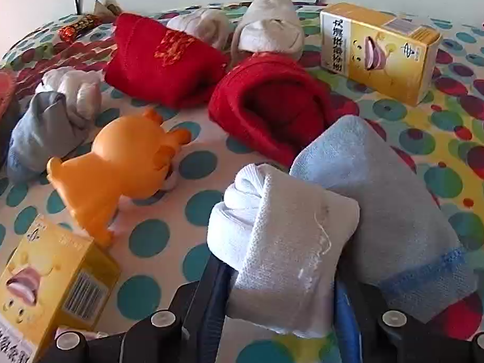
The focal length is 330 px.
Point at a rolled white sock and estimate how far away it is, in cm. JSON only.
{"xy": [285, 239], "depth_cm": 9.2}
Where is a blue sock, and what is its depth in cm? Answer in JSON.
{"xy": [391, 202], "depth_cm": 11.5}
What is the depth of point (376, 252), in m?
0.104
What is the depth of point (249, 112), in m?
0.150
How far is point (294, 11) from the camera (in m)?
0.237
